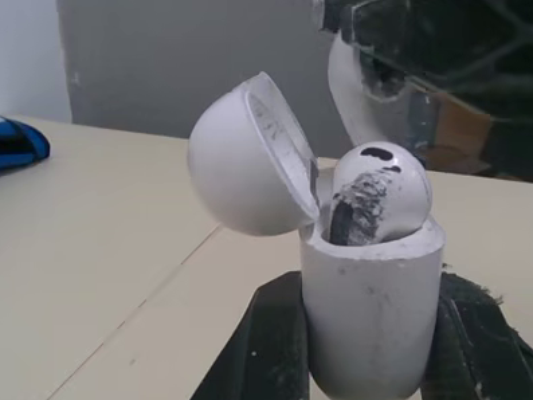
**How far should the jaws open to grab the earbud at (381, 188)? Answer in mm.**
Approx. 14mm

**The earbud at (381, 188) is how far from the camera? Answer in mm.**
Approx. 71mm

